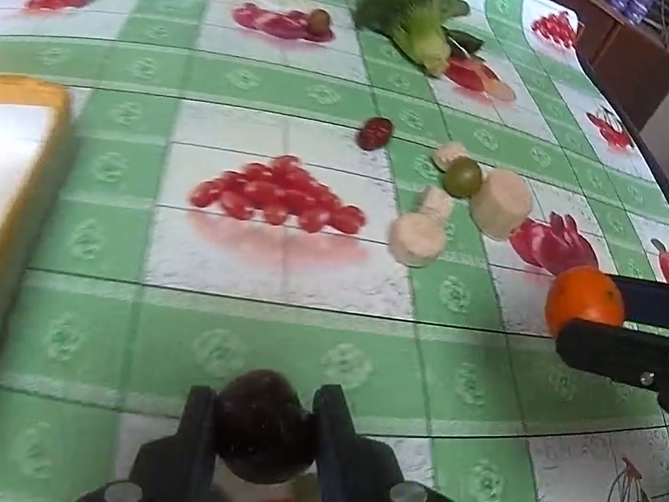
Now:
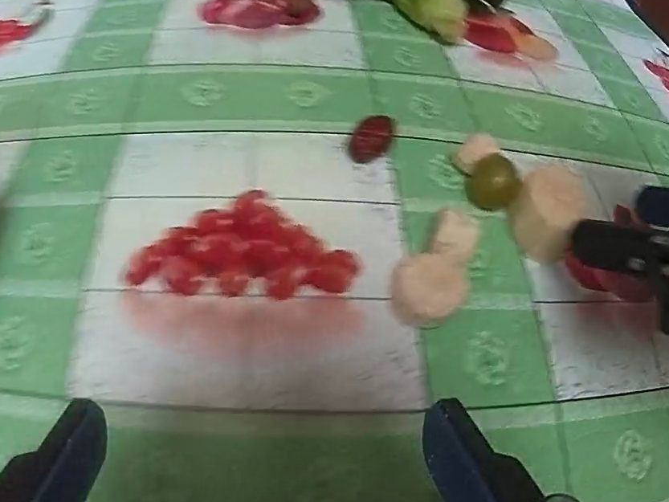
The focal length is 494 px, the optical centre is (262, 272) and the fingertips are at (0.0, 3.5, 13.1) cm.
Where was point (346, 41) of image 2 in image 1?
[353, 61]
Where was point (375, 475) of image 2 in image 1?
[381, 360]
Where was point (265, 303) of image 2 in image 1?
[298, 233]
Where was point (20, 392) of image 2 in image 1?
[98, 277]
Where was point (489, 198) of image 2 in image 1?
[458, 188]
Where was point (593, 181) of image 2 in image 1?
[534, 192]
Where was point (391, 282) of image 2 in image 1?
[389, 232]
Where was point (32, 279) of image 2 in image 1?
[105, 193]
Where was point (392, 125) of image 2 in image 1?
[391, 127]
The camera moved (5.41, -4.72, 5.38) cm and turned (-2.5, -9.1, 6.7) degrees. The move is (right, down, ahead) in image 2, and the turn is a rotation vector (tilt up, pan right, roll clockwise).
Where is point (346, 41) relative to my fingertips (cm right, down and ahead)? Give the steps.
Same point in image 1: (353, 61)
Lens distortion: large, but it has little effect on this depth
With the camera's turn undone = (353, 61) rotated by (2.5, 9.1, -6.7) degrees = (411, 11)
Disparity in x = 411 - 346 = 65 px
Pixels from centre = 411 - 262 = 149 px
Depth = (focal length * move right - pixels from centre * move ahead) / disparity = (494 * 5.41 - 149 * 5.38) / 65 = (2672.54 - 801.62) / 65 = 1870.92 / 65 = 28.8 cm
Right of the camera ~ 5.4 cm
Down from the camera ~ -14.8 cm
From the fingertips = (right, down, depth) - fingertips = (5.4, -14.8, 28.8) - (0.0, 3.5, 13.1) = (5.4, -18.3, 15.7) cm
Between the fingers? no
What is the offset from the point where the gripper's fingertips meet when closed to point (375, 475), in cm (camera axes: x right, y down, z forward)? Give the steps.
Same point in image 1: (381, 360)
Lens distortion: too large to triangulate
Depth ~ 15.7 cm
Right of the camera ~ 3.9 cm
Down from the camera ~ 7.0 cm
From the fingertips = (right, down, depth) - fingertips = (3.9, 7.0, 15.7) - (0.0, 3.5, 13.1) = (3.9, 3.5, 2.6) cm
Between the fingers? no
